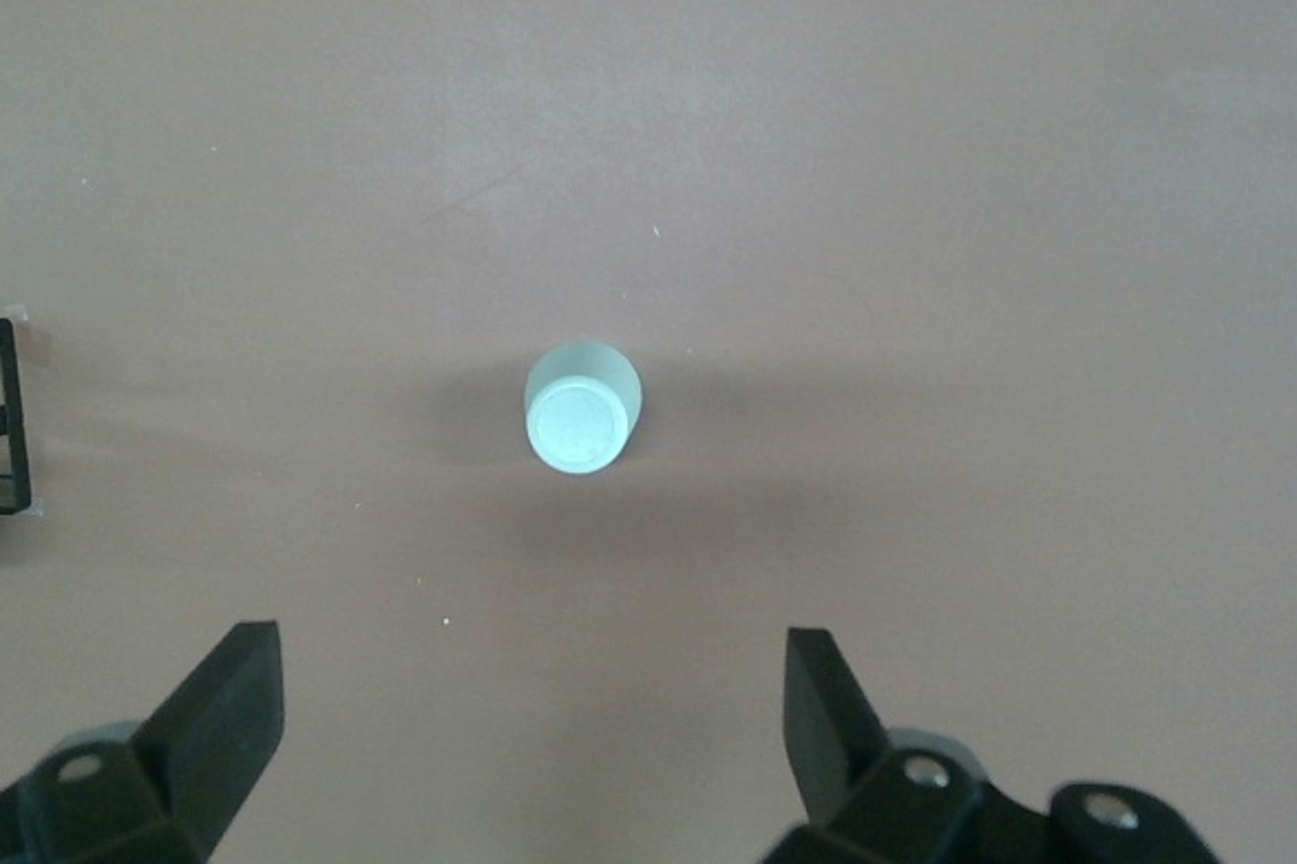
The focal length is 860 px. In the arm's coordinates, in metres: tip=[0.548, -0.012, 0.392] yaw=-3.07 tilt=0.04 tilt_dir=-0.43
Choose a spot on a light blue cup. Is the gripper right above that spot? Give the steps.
Light blue cup: pixel (582, 387)
Spot straight below the gripper: (593, 391)
Gap right in the picture ≈ -0.006 m
Gap up in the picture ≈ 0.001 m
Picture right, in the arm's axes = (cos(yaw), sin(yaw)) = (cos(-3.07), sin(-3.07)) = (-0.997, -0.072)
Picture up, in the arm's axes = (-sin(yaw), cos(yaw)) = (0.072, -0.997)
Move = gap right · picture right + gap up · picture up = -0.006 · (-0.997, -0.072) + 0.001 · (0.072, -0.997) = (0.006, -0.001) m
Target = tip + move = (0.548, -0.012) + (0.006, -0.001) = (0.554, -0.013) m
Distance to move = √(0.006² + (-0.001)²) = 0.006 m
Lined up (within 0.02 m)? 0.006 < 0.02, so yes
